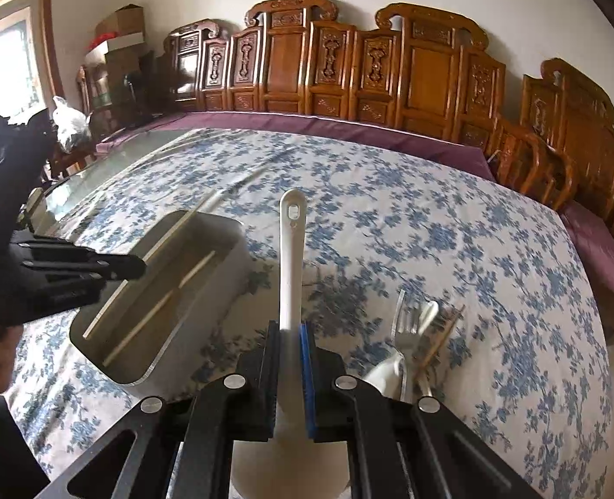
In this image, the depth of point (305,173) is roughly 49 centimetres.
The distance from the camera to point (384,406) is 7 centimetres.
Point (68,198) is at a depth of 49 centimetres.
